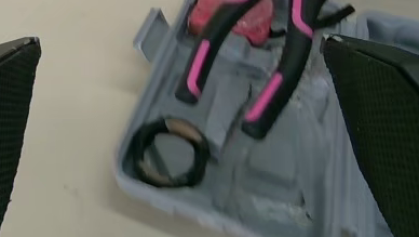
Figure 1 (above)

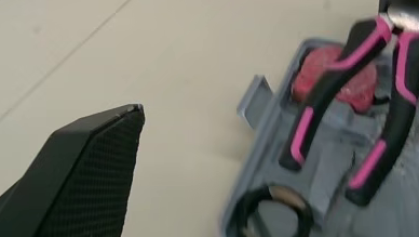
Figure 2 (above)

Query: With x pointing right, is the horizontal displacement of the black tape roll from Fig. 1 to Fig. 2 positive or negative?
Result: positive
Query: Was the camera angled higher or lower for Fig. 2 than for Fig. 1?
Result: higher
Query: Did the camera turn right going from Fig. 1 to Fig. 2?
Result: no
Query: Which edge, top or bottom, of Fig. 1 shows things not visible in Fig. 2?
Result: bottom
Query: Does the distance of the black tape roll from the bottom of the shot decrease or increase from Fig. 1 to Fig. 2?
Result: decrease
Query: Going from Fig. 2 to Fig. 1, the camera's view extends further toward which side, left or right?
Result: right
